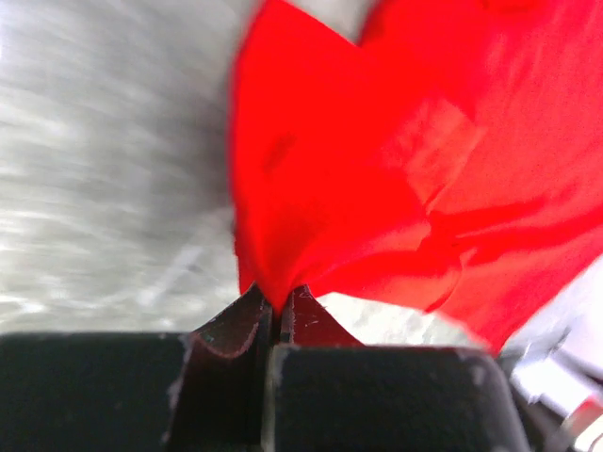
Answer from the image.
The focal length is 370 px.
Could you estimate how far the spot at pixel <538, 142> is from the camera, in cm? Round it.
26 cm
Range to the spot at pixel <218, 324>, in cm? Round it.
8 cm
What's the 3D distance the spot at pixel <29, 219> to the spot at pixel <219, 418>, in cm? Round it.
13 cm
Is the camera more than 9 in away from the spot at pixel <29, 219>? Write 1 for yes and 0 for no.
0
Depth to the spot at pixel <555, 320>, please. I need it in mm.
608 mm
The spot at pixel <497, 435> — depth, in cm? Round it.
3 cm
